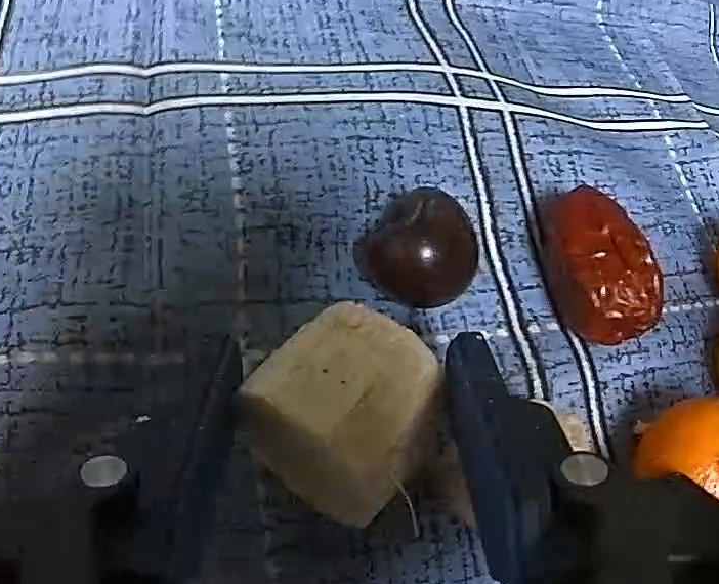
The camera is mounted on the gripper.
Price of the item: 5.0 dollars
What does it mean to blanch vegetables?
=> Boil them briefly, then cool them quickly.
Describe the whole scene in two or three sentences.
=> Two dark gripper fingers reach in from the bottom of the view, with a pale tan block-shaped item between them. Beyond it, on a blue cloth with white stripes, are a shiny dark brown round item and a wrinkled red oval one. Part of a bright orange fruit-like item shows at the right edge.
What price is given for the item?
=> The item's price is 5.0 dollars.
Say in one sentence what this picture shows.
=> A gripper has its jaws around a pale block-shaped item on a blue striped cloth, with several small, fruit-like items nearby.
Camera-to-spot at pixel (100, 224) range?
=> 142 mm
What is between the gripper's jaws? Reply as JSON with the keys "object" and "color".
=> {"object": "block-shaped item", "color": "pale tan"}
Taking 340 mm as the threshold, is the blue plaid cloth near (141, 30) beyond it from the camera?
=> nope
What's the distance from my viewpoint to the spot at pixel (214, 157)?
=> 157 mm
